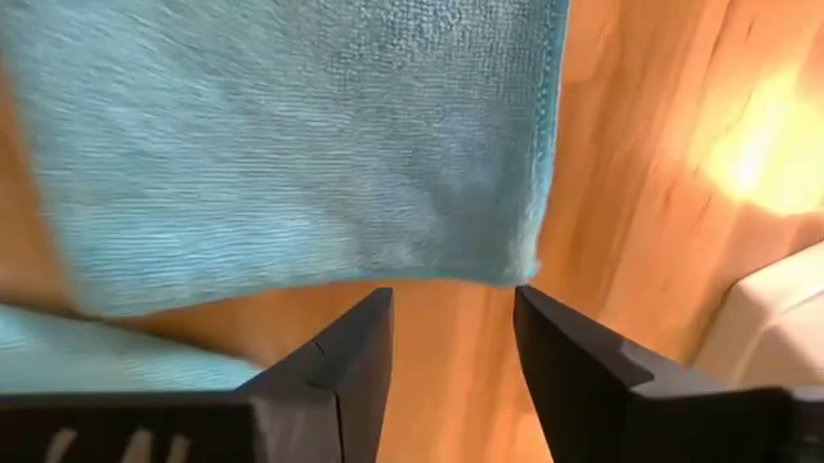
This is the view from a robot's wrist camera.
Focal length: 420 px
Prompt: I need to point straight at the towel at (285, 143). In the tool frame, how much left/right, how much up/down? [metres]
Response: 0.052m to the left, 0.036m up

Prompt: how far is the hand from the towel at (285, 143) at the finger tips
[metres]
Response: 0.072m

